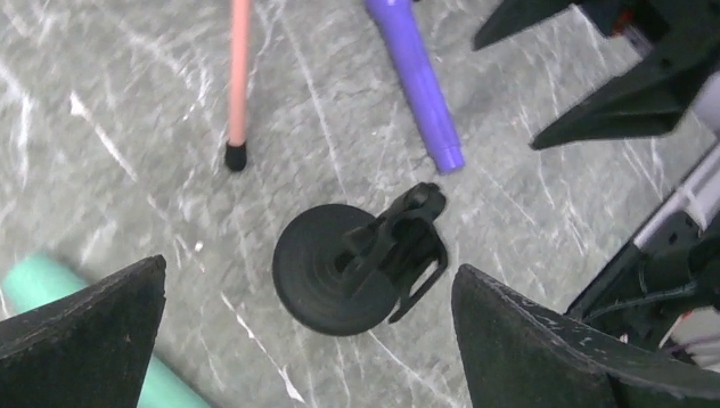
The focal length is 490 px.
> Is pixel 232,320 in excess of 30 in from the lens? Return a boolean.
false
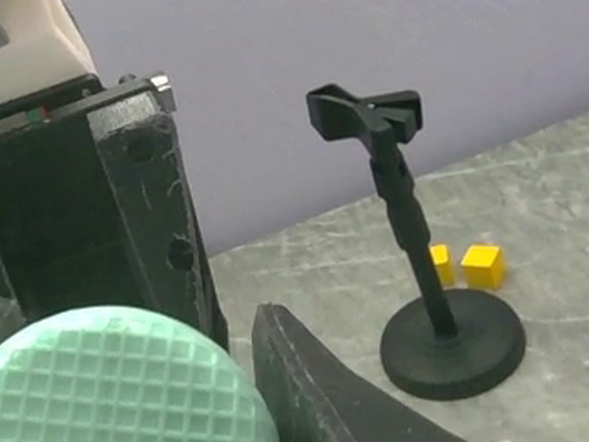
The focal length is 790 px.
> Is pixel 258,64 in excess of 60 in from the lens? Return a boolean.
false
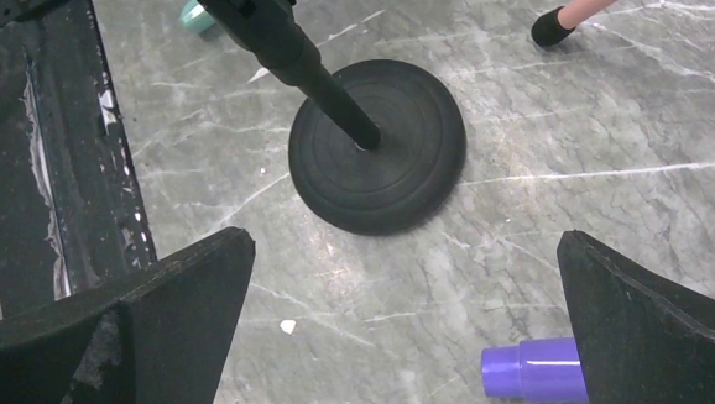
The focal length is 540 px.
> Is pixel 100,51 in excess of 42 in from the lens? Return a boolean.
false
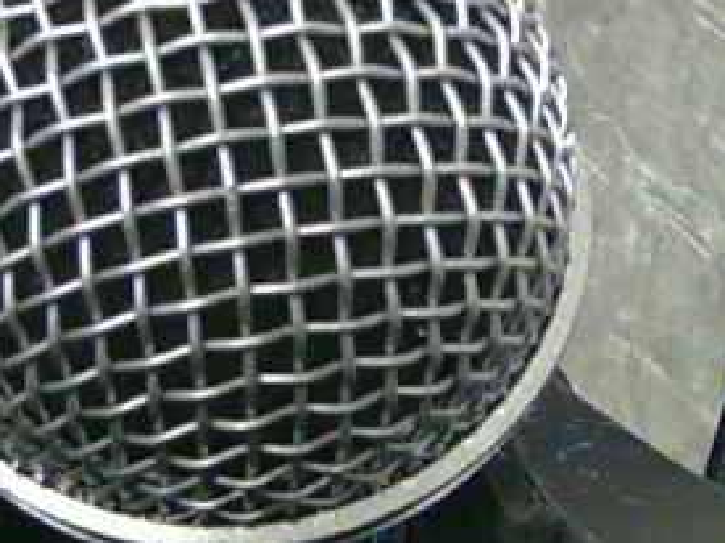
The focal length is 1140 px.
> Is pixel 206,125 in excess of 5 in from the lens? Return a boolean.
false
